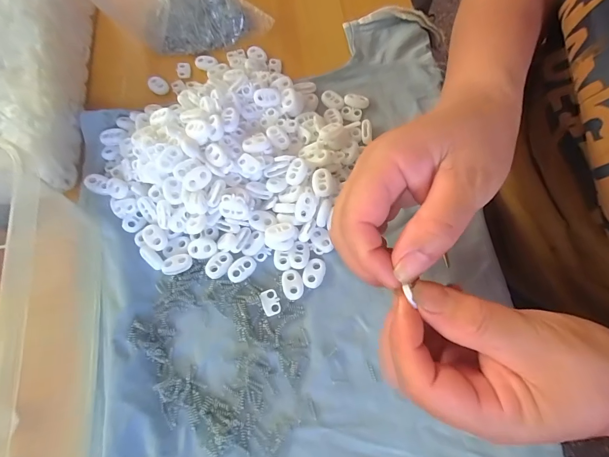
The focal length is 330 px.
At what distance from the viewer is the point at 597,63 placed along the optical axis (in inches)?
7.40

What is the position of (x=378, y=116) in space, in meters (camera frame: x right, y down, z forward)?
(0.066, -0.099, 0.291)

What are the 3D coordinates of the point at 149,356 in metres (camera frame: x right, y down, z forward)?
(-0.107, 0.089, 0.226)

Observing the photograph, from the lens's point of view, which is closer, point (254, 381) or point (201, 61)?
point (254, 381)

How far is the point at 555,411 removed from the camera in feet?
0.450

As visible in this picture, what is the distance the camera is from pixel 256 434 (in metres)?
0.207

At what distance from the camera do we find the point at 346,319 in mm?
231

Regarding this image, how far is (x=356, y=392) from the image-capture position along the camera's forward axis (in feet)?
0.704

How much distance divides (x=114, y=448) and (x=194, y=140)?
0.701 ft

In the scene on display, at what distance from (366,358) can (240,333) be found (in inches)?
3.45

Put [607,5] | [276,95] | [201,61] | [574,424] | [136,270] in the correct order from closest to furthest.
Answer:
1. [574,424]
2. [607,5]
3. [136,270]
4. [276,95]
5. [201,61]

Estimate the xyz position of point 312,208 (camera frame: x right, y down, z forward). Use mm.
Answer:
(6, -15, 244)

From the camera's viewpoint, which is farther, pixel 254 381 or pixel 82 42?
pixel 82 42

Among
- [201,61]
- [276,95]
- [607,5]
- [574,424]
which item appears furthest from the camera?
[201,61]

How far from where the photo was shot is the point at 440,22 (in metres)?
1.094

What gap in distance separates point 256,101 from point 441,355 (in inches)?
9.19

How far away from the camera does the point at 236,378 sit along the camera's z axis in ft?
0.720

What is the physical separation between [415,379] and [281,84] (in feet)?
0.832

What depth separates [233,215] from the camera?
247 mm

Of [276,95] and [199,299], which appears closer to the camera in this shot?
[199,299]

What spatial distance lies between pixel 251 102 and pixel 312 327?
0.637 ft

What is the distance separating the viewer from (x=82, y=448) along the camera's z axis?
0.222 meters

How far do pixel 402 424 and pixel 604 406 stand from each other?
10.8 cm
